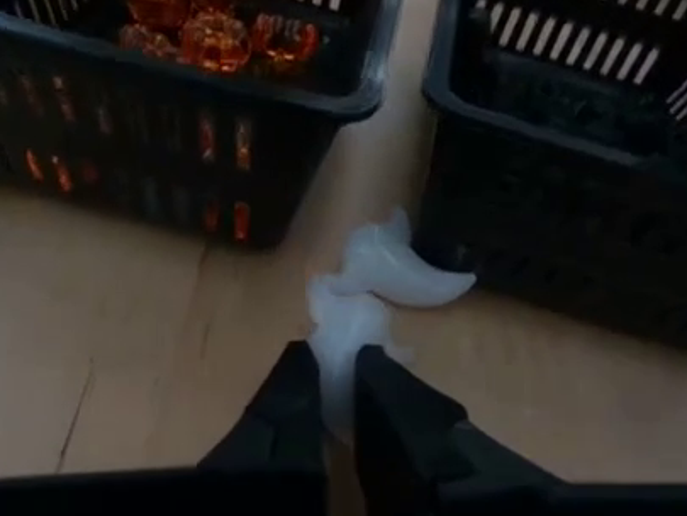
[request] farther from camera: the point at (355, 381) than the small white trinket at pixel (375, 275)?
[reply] no
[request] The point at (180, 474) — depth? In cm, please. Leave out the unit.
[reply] 3.6
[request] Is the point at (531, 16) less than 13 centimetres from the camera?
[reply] no
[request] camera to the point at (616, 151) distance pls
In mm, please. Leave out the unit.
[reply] 98
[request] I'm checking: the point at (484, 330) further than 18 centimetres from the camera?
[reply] no
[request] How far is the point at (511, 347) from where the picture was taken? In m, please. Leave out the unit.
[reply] 0.131
